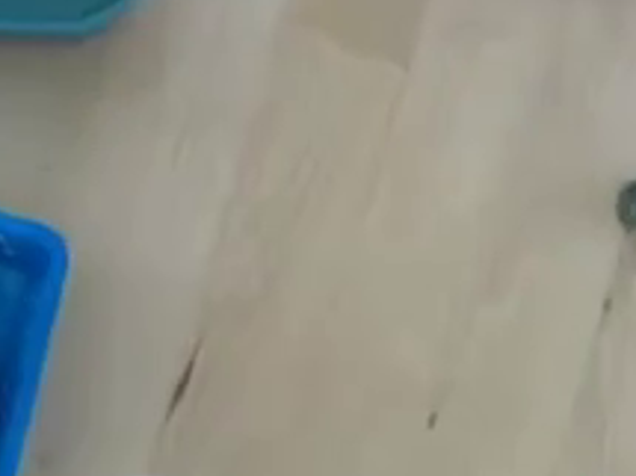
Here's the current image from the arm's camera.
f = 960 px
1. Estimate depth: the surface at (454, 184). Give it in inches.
13 inches
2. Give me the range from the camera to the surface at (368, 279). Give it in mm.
331 millimeters
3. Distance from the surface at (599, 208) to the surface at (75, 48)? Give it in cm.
19 centimeters
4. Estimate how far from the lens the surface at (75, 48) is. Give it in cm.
31 centimeters
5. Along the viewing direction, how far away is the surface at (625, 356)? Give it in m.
0.35 meters
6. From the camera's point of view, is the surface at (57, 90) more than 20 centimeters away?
Yes
